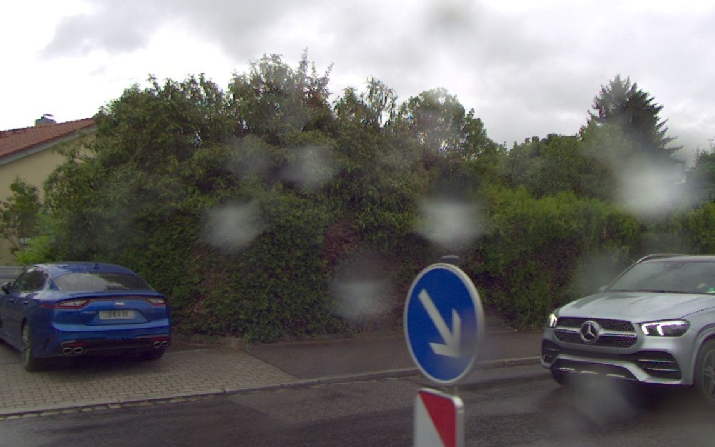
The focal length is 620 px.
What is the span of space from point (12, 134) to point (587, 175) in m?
25.5

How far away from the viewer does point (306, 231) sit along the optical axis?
35.7ft

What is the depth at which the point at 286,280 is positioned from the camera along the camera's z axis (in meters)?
10.9

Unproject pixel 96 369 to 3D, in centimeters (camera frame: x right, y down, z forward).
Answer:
(-339, 183, 785)

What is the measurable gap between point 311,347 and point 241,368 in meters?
1.75

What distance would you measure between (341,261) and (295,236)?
3.70 feet

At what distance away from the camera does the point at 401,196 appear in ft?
40.6

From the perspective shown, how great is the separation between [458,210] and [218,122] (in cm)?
526

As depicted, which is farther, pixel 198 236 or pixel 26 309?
pixel 198 236

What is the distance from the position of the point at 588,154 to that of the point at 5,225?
24853 millimetres

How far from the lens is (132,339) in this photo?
799 cm

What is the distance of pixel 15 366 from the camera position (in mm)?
7873

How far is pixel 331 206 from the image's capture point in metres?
11.3

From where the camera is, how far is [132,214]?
11112 mm

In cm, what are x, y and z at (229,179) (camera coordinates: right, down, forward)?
(-235, -76, 1124)

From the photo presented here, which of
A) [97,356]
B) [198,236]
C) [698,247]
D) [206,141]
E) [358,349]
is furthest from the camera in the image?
[698,247]

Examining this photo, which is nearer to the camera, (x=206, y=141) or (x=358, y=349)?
(x=358, y=349)

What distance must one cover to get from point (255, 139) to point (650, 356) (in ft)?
24.4

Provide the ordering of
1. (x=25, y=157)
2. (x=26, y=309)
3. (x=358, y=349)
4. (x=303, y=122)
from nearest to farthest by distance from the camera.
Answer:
(x=26, y=309) → (x=358, y=349) → (x=303, y=122) → (x=25, y=157)

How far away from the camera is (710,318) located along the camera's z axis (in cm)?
696

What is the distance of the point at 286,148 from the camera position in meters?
11.1

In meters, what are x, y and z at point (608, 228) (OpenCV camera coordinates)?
(6.48, 0.14, 16.08)

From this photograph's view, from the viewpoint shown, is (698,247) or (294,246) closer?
(294,246)
